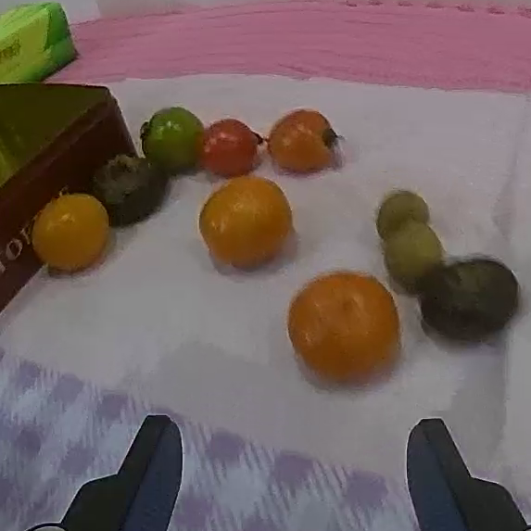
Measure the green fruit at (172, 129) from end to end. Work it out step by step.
Actual size ≈ 3.6 cm
Edges: (164, 171), (177, 106)
Size in the image = √((177 − 164)² + (171 − 106)²) = 66 px
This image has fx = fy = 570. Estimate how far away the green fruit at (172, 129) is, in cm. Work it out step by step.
Depth = focal length × actual size / size in the image = 570 × 3.6 / 66 = 31.1 cm
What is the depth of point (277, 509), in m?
0.172
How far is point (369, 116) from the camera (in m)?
0.319
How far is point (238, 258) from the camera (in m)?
0.239
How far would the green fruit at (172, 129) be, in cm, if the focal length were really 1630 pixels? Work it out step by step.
Depth = focal length × actual size / size in the image = 1630 × 3.6 / 66 = 88.9 cm
